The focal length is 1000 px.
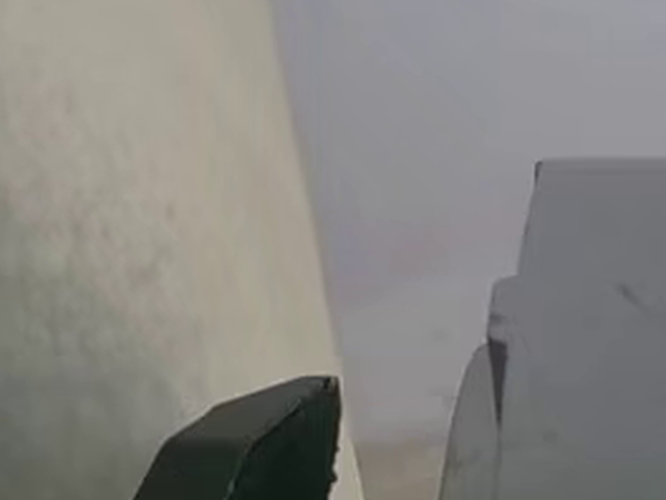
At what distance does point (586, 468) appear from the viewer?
7.1 cm

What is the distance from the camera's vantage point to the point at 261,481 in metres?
0.082

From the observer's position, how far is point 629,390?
2.97 inches

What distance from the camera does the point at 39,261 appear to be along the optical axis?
24.5 cm

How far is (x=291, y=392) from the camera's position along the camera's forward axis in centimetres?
10.1

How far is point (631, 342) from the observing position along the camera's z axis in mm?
79

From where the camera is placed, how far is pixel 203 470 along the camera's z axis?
7.9 cm

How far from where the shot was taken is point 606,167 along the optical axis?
3.83 inches

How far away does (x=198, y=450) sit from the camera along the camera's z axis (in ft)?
0.268
